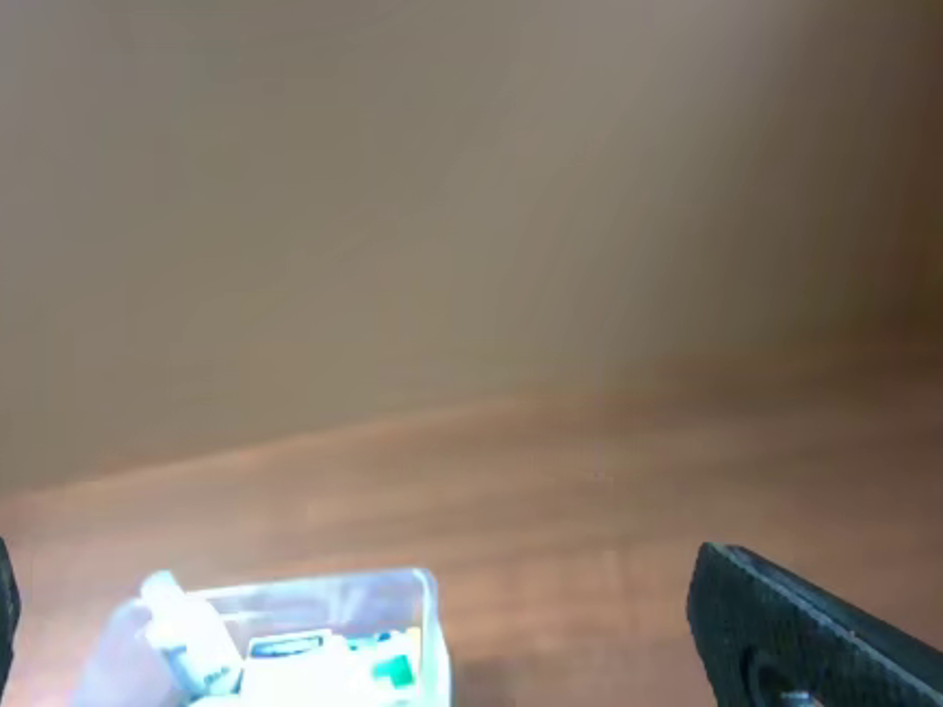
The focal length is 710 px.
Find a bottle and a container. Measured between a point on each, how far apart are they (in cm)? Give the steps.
Bottle: pixel (187, 632), depth ~ 61.4 cm
Container: pixel (369, 601), depth ~ 62.6 cm
Gap across the image ~ 16.1 cm
Depth gap = 62.6 - 61.4 = 1.2 cm
Straight-line distance = sqrt(gap across the image**2 + depth gap**2) = sqrt(16.1**2 + 1.2**2) = 16.1 cm
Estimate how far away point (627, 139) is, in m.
0.752
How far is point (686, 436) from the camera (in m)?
0.769
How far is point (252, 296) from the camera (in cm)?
87.8
